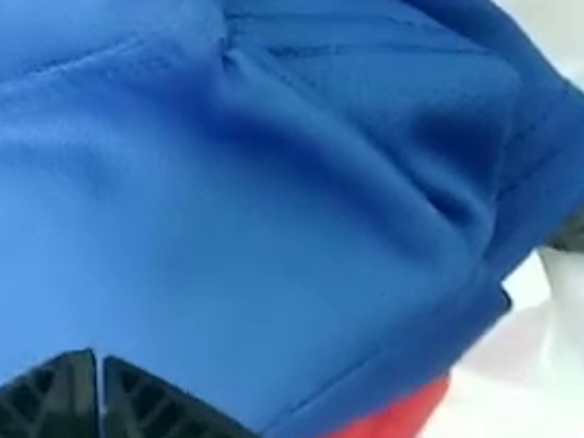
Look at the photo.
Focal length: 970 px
Question: How long would a straight line from the point at <110, 211> to the blue shirt at <5, 192> be in mm? Answer in JSON.
Answer: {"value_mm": 16}

Question: What distance separates the blue shirt at <5, 192> from the camera in mm? Answer in JSON.
Answer: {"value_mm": 140}

Question: Find which of the point at <151, 432> and the point at <226, 323> lies farther from the camera. Answer in JSON.
Answer: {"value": "point at <226, 323>"}

Question: Range to the point at <110, 211> in mm? Answer in JSON.
Answer: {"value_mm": 140}

Question: In this picture, how far from the camera is the point at <310, 153> in mm? Answer in JSON.
Answer: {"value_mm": 136}

Question: What's the distance between the point at <303, 22> and the point at <574, 243> in mm? Answer in JSON.
Answer: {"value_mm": 120}

